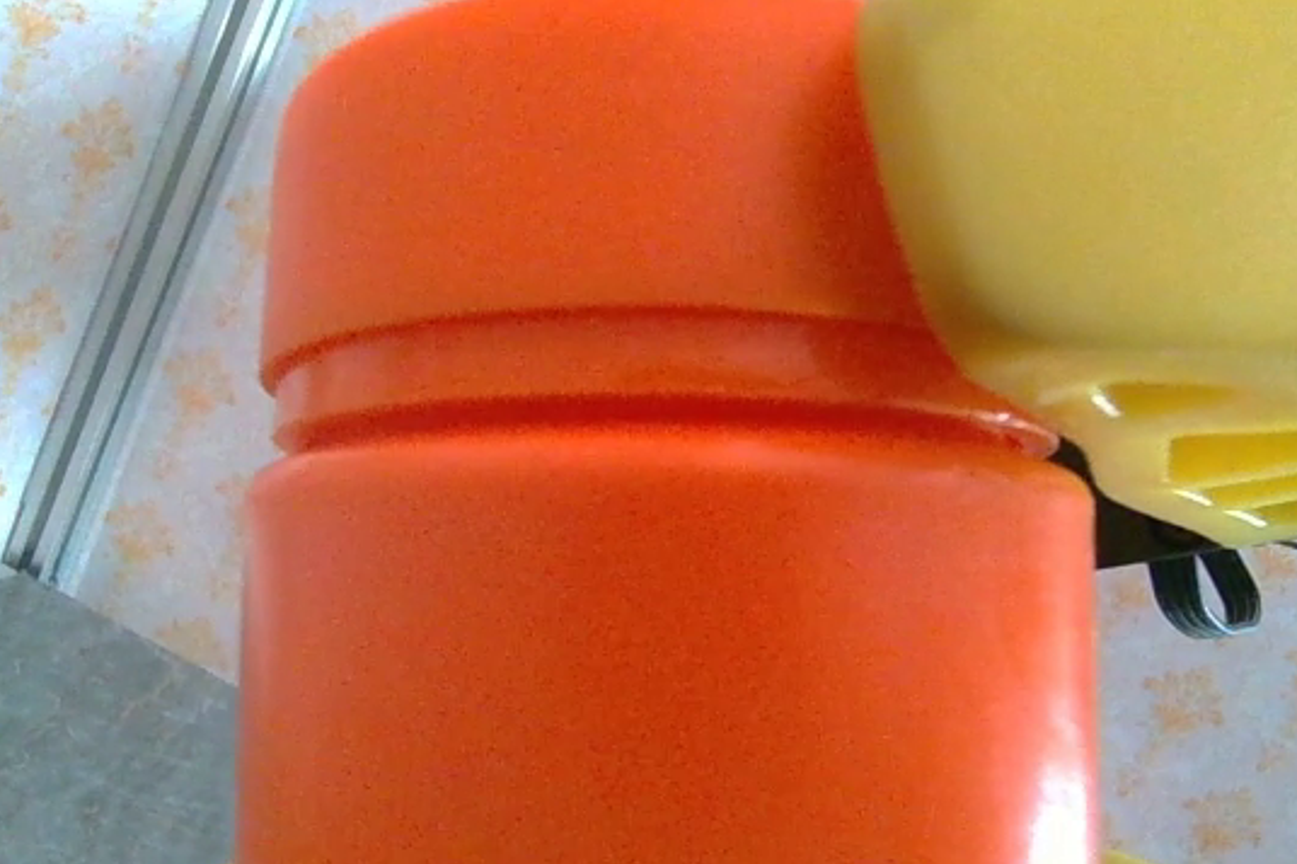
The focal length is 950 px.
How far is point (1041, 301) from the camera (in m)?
0.043
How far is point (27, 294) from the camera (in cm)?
58.4
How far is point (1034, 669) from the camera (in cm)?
5.3
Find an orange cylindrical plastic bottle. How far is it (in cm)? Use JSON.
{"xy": [671, 734], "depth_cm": 4.7}
